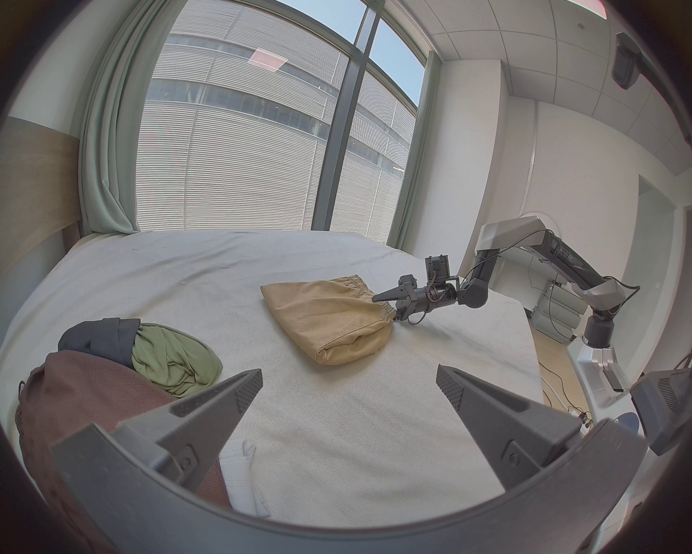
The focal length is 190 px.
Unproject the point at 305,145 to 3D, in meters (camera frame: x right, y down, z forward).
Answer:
(-0.304, -0.990, 1.205)

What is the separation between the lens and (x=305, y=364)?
27.8 centimetres

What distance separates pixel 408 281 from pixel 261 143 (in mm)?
1265

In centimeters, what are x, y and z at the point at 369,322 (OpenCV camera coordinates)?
(4.7, 8.9, 35.5)

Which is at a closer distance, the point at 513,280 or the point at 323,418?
the point at 323,418

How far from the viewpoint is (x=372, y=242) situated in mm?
1439

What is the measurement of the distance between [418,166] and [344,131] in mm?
978

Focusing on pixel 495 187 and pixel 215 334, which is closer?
pixel 215 334

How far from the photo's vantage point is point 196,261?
48.8 cm

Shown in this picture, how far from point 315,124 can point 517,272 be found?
271.8cm

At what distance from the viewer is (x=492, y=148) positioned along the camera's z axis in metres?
1.33

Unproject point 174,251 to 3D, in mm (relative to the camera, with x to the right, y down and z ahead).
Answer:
(-613, -93, 514)

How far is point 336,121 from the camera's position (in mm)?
1221

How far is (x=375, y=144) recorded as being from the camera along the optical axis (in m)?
1.52

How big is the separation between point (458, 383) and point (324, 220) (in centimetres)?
152.4

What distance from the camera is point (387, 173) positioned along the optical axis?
177.1 centimetres

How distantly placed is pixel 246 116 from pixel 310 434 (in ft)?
4.84

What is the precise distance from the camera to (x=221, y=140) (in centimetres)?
81.3

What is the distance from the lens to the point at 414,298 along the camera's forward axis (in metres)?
0.38

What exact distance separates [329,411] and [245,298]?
0.31m

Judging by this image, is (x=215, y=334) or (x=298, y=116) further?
(x=298, y=116)

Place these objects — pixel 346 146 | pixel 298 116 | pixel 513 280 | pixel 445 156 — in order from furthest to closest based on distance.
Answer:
pixel 513 280
pixel 445 156
pixel 346 146
pixel 298 116

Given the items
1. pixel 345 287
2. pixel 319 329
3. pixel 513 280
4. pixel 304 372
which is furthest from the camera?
pixel 513 280
